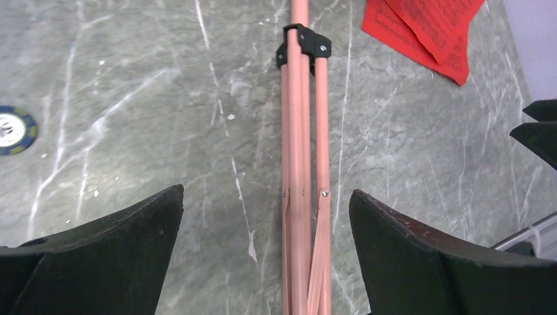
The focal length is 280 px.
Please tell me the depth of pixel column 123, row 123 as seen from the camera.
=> It's about 258 mm away.
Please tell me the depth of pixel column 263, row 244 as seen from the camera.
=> It's about 294 mm away.
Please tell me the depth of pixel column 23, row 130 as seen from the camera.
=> It's about 227 mm away.
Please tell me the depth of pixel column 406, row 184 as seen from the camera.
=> It's about 382 mm away.
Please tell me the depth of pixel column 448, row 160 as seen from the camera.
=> It's about 421 mm away.
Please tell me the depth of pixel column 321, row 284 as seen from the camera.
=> It's about 258 mm away.
